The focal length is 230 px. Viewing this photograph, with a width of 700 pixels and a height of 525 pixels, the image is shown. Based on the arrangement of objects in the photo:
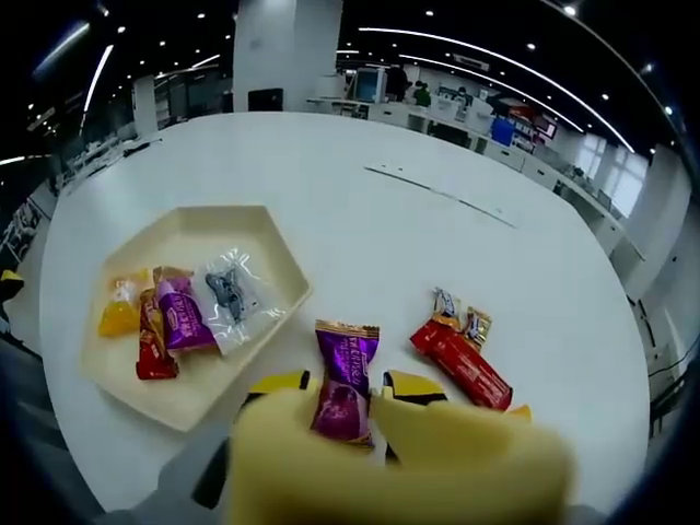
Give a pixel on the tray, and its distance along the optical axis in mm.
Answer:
(182,395), 102 mm

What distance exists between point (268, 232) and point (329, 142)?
425mm

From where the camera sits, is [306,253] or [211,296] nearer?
[211,296]

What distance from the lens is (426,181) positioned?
0.383 meters

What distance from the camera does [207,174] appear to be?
0.342 metres

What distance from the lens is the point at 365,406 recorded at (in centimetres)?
10.7

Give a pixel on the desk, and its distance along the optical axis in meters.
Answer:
(360, 235), 0.242 meters

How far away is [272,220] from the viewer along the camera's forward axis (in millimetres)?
188

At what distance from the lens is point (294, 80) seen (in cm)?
199.9

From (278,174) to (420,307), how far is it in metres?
0.302

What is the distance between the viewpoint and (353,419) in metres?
0.102

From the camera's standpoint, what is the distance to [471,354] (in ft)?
0.453

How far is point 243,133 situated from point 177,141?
318mm

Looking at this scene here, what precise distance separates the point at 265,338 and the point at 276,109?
2.830m

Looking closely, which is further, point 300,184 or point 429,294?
point 300,184

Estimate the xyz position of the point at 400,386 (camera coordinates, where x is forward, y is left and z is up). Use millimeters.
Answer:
(88, -23, -50)

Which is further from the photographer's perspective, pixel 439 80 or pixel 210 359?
pixel 439 80

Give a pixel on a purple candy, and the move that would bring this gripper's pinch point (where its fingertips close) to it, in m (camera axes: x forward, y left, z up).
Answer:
(346, 382), offset (-0.016, 0.012, -0.005)

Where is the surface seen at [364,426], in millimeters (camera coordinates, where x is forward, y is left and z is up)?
(101, -9, -83)

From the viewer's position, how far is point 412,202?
0.314 metres
